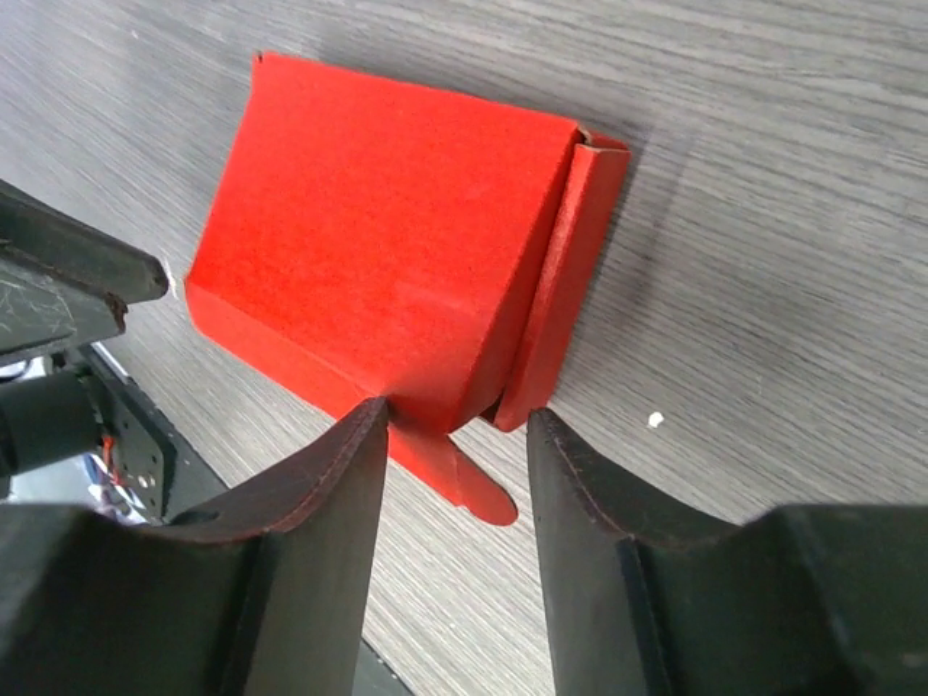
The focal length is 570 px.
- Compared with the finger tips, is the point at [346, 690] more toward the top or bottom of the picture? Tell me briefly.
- The point at [346, 690] is closer to the bottom edge than the finger tips.
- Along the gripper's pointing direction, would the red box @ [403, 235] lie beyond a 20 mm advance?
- Yes
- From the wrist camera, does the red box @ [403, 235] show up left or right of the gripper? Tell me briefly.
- From what I can see, left.
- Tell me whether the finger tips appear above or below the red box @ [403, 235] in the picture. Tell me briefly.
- In the picture, the finger tips are below the red box @ [403, 235].
